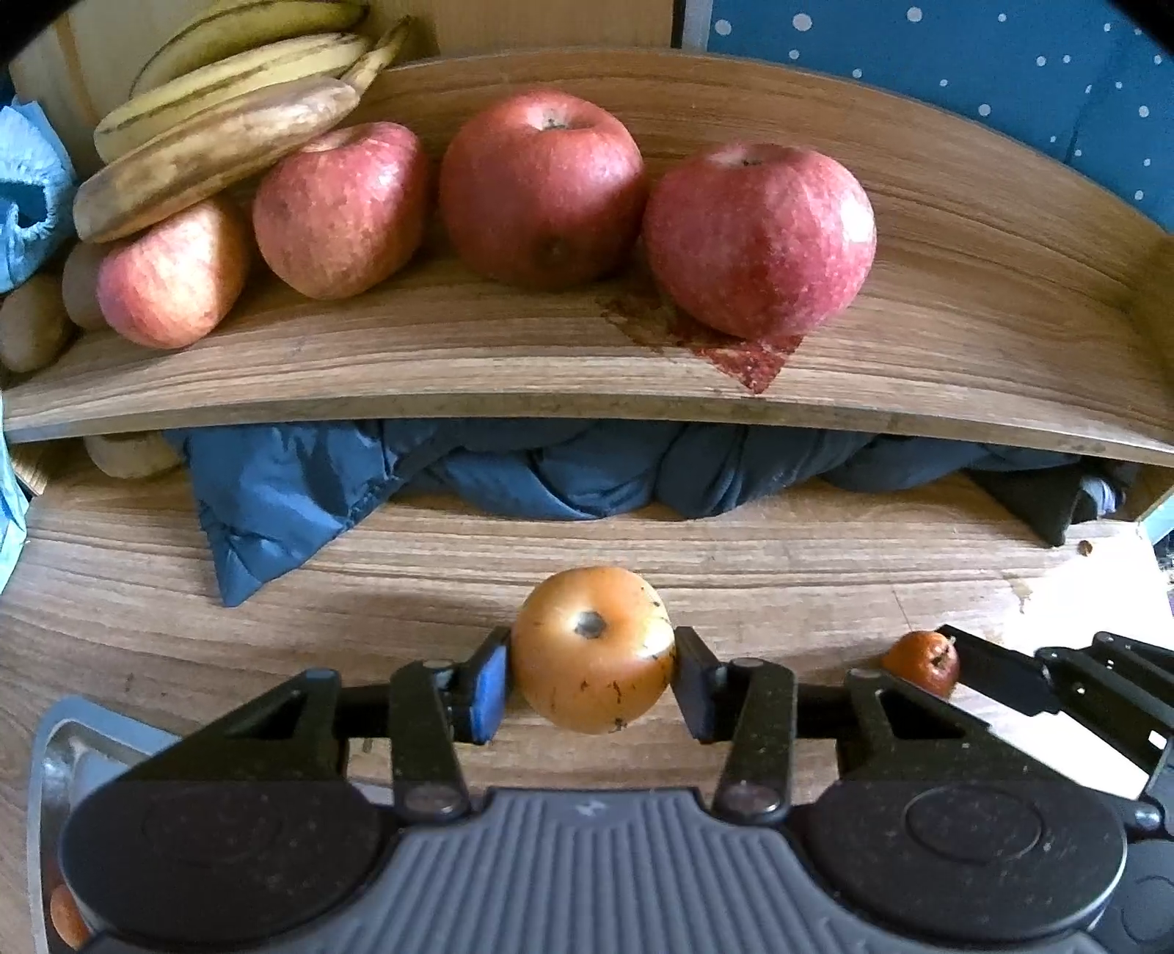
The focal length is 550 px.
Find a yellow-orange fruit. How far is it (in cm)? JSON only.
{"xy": [591, 649], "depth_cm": 11.8}
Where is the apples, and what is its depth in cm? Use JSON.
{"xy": [542, 187], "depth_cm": 12.9}
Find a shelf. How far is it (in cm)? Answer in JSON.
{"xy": [513, 359], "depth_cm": 15.2}
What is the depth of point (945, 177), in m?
0.162
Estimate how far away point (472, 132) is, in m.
0.132
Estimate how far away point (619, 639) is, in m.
0.120
